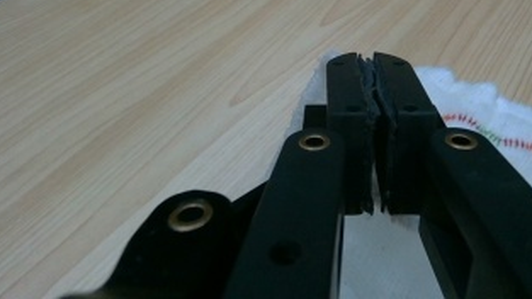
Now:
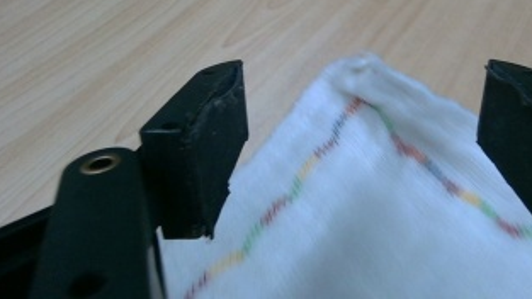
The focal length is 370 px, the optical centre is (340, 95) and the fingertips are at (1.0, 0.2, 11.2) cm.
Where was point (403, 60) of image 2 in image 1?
[491, 41]
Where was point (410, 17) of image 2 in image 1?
[492, 4]
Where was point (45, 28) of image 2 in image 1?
[153, 6]
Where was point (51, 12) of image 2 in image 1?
out of view
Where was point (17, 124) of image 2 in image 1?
[139, 88]
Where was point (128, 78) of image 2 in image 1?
[235, 51]
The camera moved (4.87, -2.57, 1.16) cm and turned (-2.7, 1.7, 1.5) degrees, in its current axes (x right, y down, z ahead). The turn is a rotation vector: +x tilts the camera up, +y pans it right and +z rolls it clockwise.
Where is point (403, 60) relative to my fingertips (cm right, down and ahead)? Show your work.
In image 1: (491, 41)
Lens distortion: small
Without the rotation = (491, 41) rotated by (2.7, -1.7, -1.5) degrees = (478, 20)
Shift in x = 478 - 403 = 75 px
Pixels from centre = 478 - 340 = 138 px
Depth = (focal length × move right - pixels from centre × move ahead) / shift = (370 × 4.87 - 138 × 1.16) / 75 = (1801.9 - 160.08) / 75 = 1641.82 / 75 = 21.9 cm
Right of the camera = (x - centre x) × depth / focal length = (403 - 340) × 21.9 / 370 = 3.7 cm
Down from the camera = (y - centre y) × depth / focal length = (60 - 95) × 21.9 / 370 = -2.1 cm
From the fingertips = (right, down, depth) - fingertips = (3.7, -2.1, 21.9) - (1.0, 0.2, 11.2) = (2.7, -2.3, 10.7) cm
Between the fingers? no
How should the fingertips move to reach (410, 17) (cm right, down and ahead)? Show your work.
In image 1: (492, 4)
Lens distortion: small
Without the rotation = (492, 4) rotated by (2.7, -1.7, -1.5) degrees = (479, -17)
Shift in x = 479 - 410 = 69 px
Pixels from centre = 479 - 340 = 139 px
Depth = (focal length × move right - pixels from centre × move ahead) / shift = (370 × 4.87 - 139 × 1.16) / 69 = (1801.9 - 161.24) / 69 = 1640.66 / 69 = 23.8 cm
Right of the camera = (x - centre x) × depth / focal length = (410 - 340) × 23.8 / 370 = 4.5 cm
Down from the camera = (y - centre y) × depth / focal length = (17 - 95) × 23.8 / 370 = -5.0 cm
From the fingertips = (right, down, depth) - fingertips = (4.5, -5.0, 23.8) - (1.0, 0.2, 11.2) = (3.5, -5.2, 12.6) cm
Between the fingers? no
